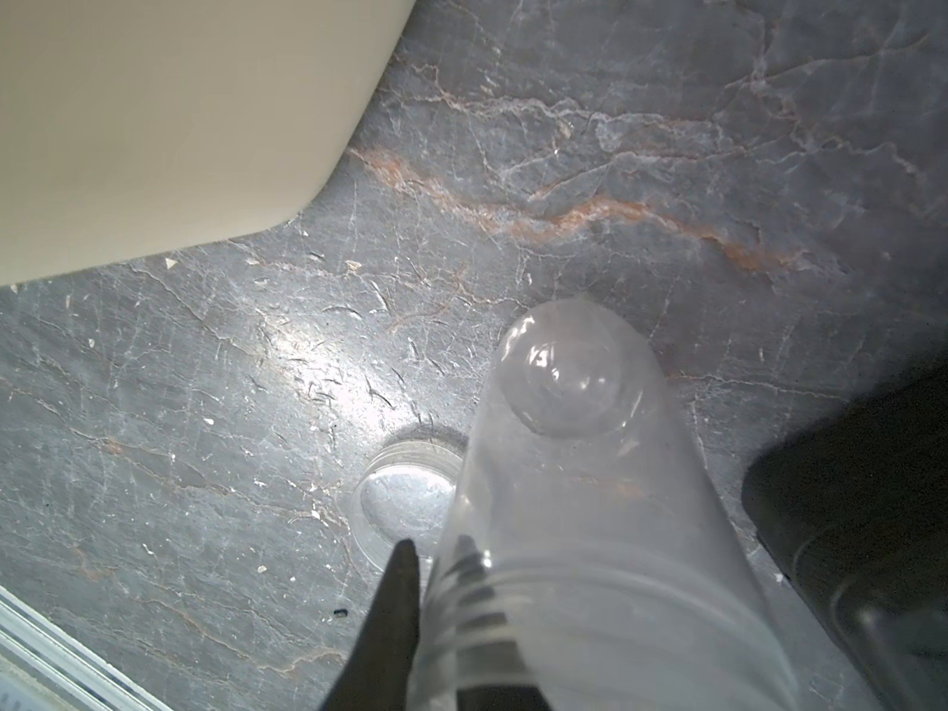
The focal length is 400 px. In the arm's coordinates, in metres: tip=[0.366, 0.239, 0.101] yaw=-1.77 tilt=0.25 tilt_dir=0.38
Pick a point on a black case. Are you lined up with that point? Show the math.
Black case: at (879, 505)
Where the gripper would land: (467, 412)
Offset right in the picture ≈ 0.126 m
Offset up in the picture ≈ 0.001 m
Picture right, in the arm's axes = (cos(yaw), sin(yaw)) = (cos(-1.77), sin(-1.77)) = (-0.198, -0.980)
Picture up, in the arm's axes = (-sin(yaw), cos(yaw)) = (0.980, -0.198)
Move = offset right * picture right + offset up * picture up = 0.126 * (-0.198, -0.980) + 0.001 * (0.980, -0.198) = (-0.024, -0.124) m
New position = tip + move = (0.366, 0.239) + (-0.024, -0.124) = (0.342, 0.115) m
Length of the move = sqrt((-0.024)^2 + (-0.124)^2) = 0.126 m
Lined up (within 0.02 m)? 0.126 >= 0.02, so no
